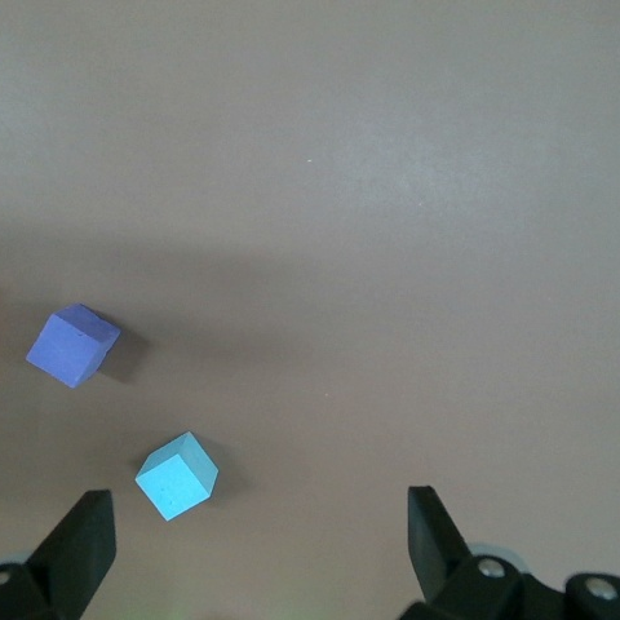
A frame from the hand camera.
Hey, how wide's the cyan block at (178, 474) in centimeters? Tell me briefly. 7.6 centimeters or so.
